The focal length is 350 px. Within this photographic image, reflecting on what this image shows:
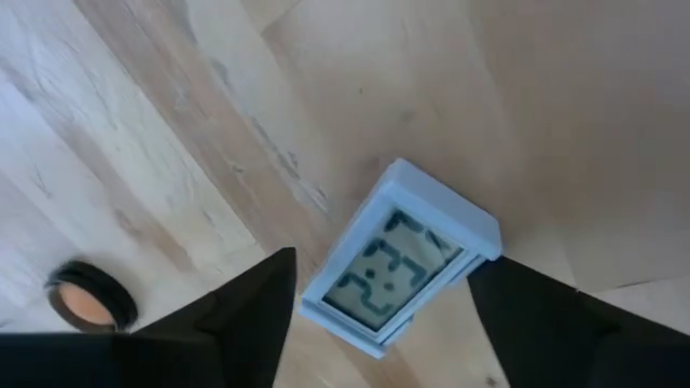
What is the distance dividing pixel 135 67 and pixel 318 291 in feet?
0.275

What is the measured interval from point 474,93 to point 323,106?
0.036 m

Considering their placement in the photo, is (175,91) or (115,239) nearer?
(175,91)

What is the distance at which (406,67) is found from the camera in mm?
78

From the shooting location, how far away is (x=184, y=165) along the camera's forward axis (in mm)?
114

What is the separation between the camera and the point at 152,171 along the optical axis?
4.74 inches

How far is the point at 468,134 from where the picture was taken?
82 mm

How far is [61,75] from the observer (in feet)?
0.358

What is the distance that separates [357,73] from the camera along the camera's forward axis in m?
0.082

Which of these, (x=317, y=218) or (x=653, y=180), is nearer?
(x=653, y=180)

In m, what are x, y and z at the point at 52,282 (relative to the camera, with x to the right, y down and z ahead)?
(-0.140, 0.040, 0.164)

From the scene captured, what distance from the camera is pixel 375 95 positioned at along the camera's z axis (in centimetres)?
8.4

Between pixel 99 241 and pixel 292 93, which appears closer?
pixel 292 93

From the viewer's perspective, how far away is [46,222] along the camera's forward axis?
15.8 cm

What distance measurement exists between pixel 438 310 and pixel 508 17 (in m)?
0.088

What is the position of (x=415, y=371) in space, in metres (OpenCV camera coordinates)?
(0.027, 0.069, 0.138)

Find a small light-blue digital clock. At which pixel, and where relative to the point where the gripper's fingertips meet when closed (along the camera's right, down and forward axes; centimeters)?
(401, 257), offset (0.4, -0.3, -1.6)

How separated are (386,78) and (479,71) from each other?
0.80 inches
